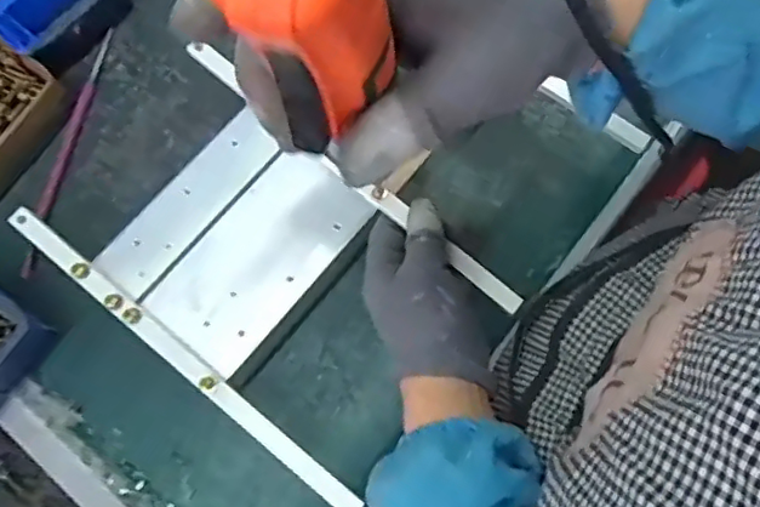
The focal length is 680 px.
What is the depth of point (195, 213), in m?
0.461
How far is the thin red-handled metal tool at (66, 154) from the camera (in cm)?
51.9
